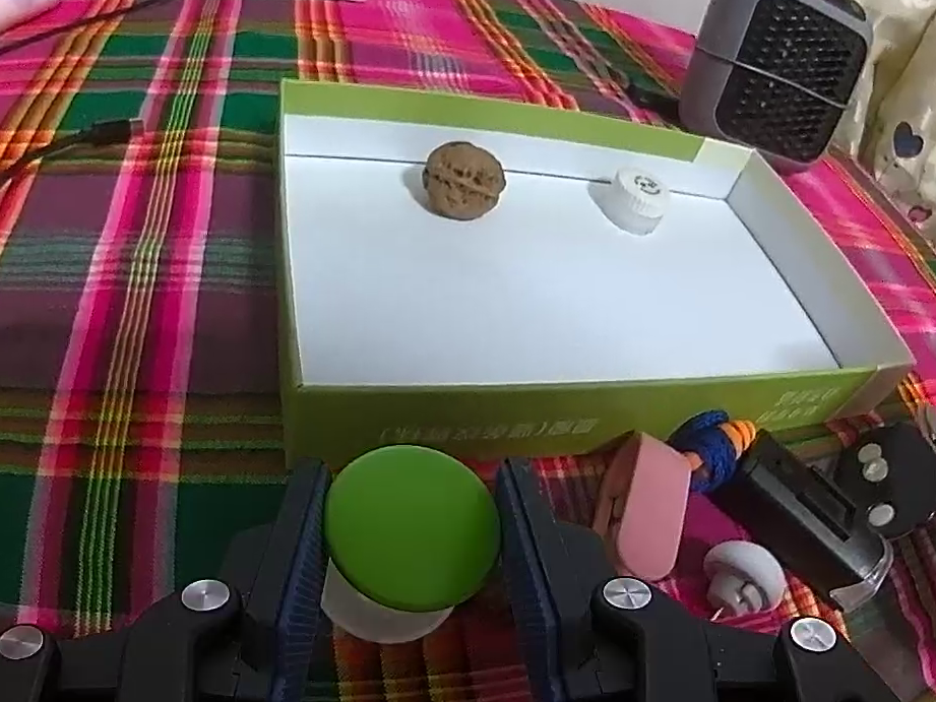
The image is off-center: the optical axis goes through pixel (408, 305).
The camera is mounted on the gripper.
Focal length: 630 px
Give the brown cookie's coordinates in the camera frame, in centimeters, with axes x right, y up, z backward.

2.0, 4.9, -22.6

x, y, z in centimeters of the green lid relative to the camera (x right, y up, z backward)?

0.0, -3.6, -10.6

